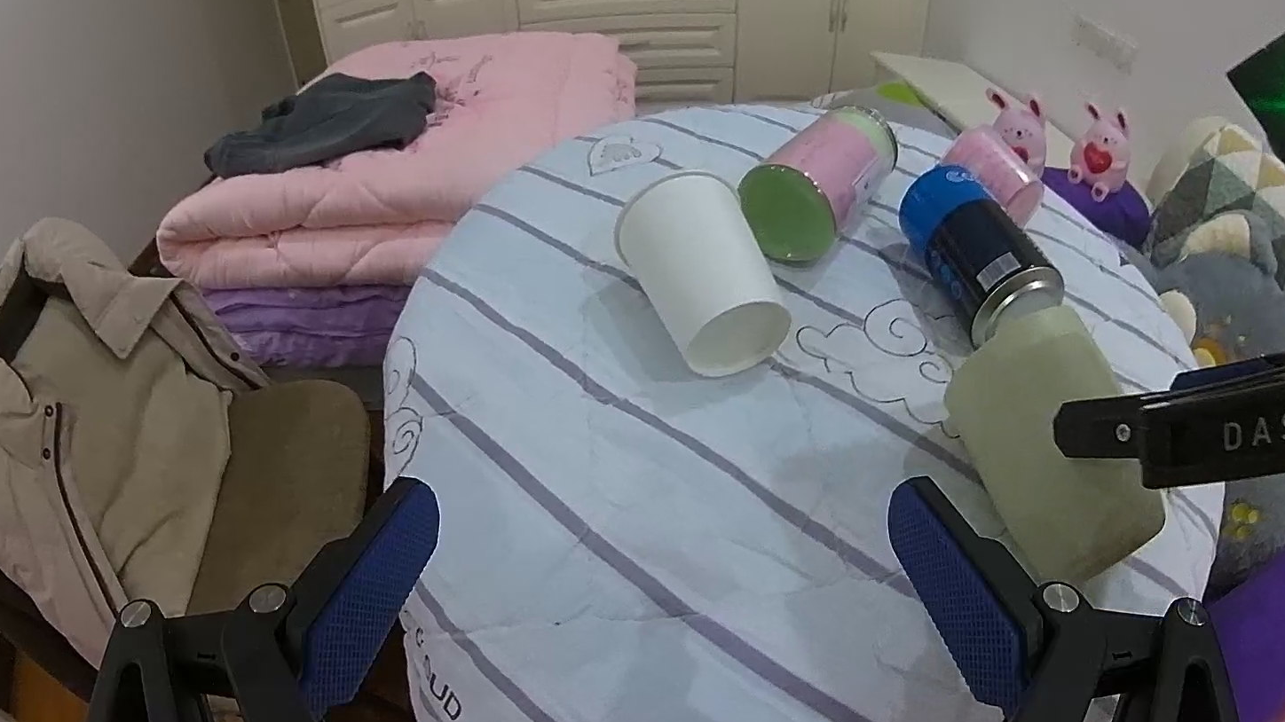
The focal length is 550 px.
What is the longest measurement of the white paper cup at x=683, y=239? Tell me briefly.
Looks like 10 cm.

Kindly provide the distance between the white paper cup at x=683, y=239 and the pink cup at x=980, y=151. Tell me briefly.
Best guess: 26 cm.

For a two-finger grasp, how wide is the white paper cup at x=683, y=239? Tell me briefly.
6 cm wide.

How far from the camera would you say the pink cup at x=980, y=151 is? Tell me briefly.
It's 34 cm away.

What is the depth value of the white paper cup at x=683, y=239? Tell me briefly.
25 cm or so.

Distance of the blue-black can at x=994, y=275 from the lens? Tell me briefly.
24 cm.

